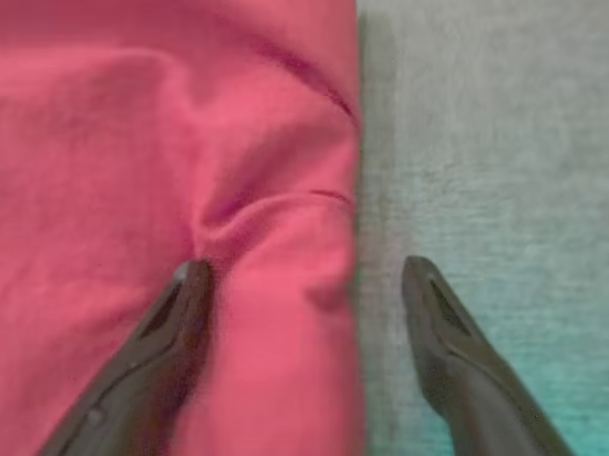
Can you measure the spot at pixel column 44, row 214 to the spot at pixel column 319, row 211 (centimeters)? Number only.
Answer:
6.1
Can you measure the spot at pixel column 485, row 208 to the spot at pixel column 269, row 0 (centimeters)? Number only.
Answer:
7.0
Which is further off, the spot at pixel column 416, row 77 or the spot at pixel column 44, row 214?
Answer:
spot at pixel column 416, row 77
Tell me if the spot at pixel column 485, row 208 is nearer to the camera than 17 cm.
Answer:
yes
